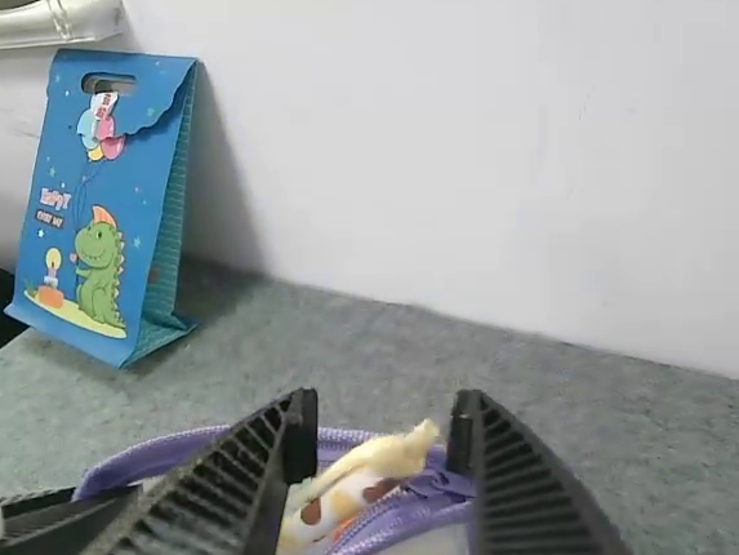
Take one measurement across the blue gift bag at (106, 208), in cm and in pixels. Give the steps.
Actual size ≈ 27.0 cm
Edge pixels: (96, 358), (117, 52)
Size in the image = √((117 - 96)² + (358 - 52)²) = 307 px
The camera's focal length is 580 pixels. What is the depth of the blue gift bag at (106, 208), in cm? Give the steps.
Depth = focal length · actual size / size in the image = 580 · 27.0 / 307 = 51.0 cm
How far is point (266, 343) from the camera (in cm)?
51.7
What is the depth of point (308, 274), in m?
0.57
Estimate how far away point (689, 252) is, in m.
0.36
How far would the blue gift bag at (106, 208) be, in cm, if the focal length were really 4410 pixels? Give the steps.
Depth = focal length · actual size / size in the image = 4410 · 27.0 / 307 = 387.9 cm
